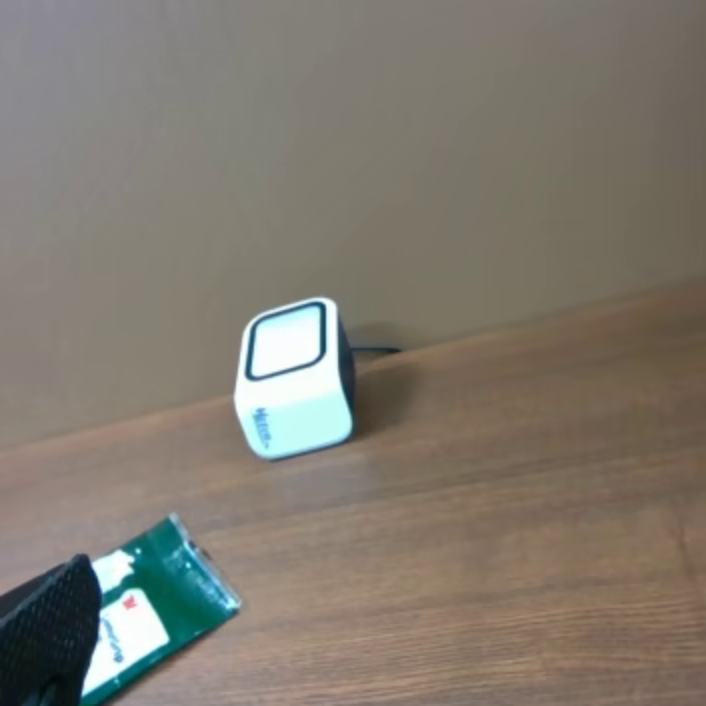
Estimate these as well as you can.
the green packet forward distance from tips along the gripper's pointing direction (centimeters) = 22.9
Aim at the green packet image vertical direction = down
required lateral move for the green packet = left
